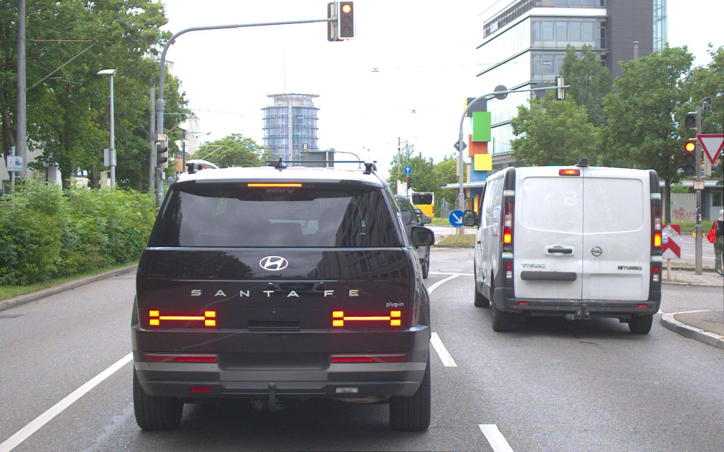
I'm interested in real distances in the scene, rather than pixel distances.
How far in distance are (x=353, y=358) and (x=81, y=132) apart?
164ft

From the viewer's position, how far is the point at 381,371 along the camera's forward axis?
7330 millimetres

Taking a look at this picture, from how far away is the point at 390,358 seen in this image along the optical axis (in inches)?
289

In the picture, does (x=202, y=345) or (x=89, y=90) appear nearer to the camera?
(x=202, y=345)

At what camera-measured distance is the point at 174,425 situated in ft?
26.4

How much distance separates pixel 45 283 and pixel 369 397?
16.3 meters

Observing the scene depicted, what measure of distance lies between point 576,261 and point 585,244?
0.21 meters

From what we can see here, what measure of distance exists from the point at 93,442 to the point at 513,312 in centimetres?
692

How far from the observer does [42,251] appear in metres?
22.0

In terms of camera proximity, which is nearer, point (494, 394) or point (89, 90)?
point (494, 394)

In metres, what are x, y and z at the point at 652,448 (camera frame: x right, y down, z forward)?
(1.85, 1.43, 8.18)

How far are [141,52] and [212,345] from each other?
56.0 metres

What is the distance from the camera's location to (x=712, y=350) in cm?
1371

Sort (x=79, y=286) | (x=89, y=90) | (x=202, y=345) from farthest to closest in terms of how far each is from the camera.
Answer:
(x=89, y=90) > (x=79, y=286) > (x=202, y=345)

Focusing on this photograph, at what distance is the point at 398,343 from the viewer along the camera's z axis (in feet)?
24.2

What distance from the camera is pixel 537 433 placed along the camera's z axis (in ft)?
28.3

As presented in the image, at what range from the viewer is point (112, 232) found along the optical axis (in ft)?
86.5

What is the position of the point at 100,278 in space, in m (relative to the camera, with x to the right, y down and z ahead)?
(-4.95, 1.08, 24.65)

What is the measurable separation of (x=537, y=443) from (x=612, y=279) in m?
6.14

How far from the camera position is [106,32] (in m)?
50.6

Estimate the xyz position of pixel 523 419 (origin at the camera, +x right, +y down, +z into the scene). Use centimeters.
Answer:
(117, 141, 924)

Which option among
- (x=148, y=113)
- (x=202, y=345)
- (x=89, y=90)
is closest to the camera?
(x=202, y=345)

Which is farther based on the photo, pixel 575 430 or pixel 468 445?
pixel 575 430
